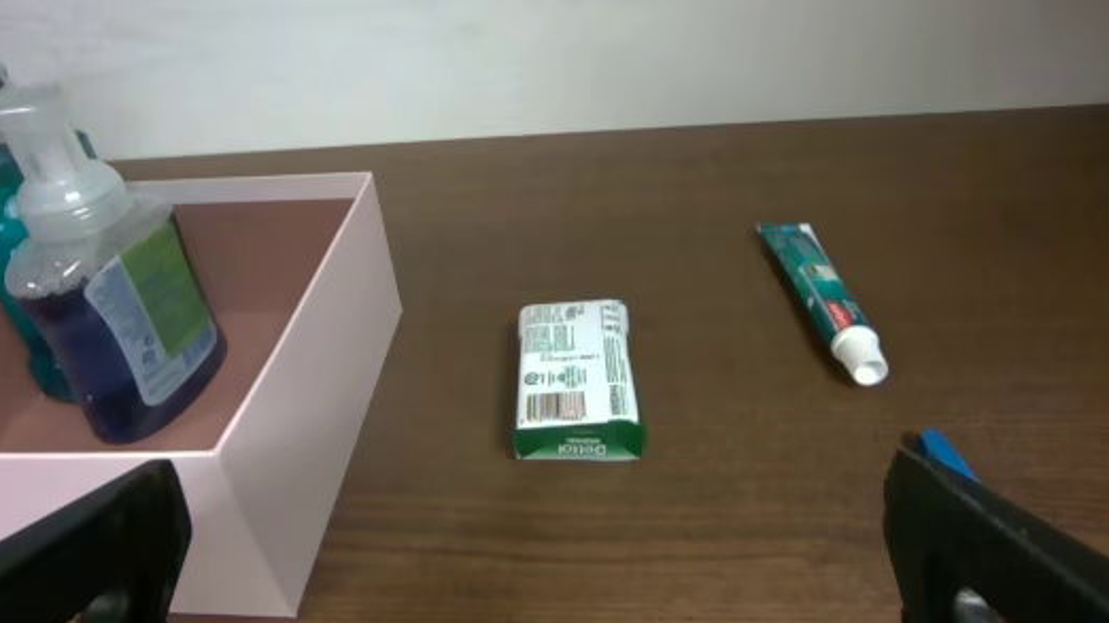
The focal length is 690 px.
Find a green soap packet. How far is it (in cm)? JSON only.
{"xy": [576, 385], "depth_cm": 30.8}
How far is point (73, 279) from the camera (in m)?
0.295
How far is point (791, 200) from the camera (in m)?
0.485
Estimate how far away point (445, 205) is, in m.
0.522
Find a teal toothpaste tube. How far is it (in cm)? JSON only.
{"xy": [842, 322], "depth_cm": 34.1}
